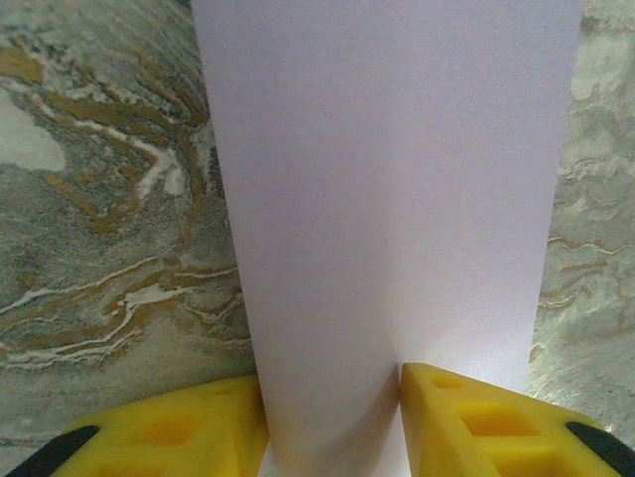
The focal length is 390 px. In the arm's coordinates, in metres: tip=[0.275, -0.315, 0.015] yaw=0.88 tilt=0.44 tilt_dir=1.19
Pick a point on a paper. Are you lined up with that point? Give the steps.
Paper: at (391, 131)
Where the gripper would land: (327, 385)
Offset right in the picture ≈ 0.012 m
Offset up in the picture ≈ 0.058 m
Picture right, in the arm's axes = (cos(yaw), sin(yaw)) = (cos(0.88), sin(0.88)) = (0.637, 0.771)
Picture up, in the arm's axes = (-sin(yaw), cos(yaw)) = (-0.771, 0.637)
Move = offset right · picture right + offset up · picture up = 0.012 · (0.637, 0.771) + 0.058 · (-0.771, 0.637) = (-0.037, 0.046) m
New position = tip + move = (0.275, -0.315) + (-0.037, 0.046) = (0.238, -0.269) m
Distance to move = √((-0.037)² + 0.046²) = 0.059 m
Lined up (within 0.02 m)? 0.059 ≥ 0.02, so no
